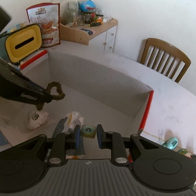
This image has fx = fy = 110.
- In terms of depth, which comes first from the camera: pixel (130, 96) or the glossy glazed ceramic cube at (88, 131)?
- the glossy glazed ceramic cube at (88, 131)
- Depth to pixel (109, 20), please. In metres, please.
- 0.828 m
- Pixel (32, 143) vs pixel (160, 41), which is nearer the lens?
- pixel (32, 143)
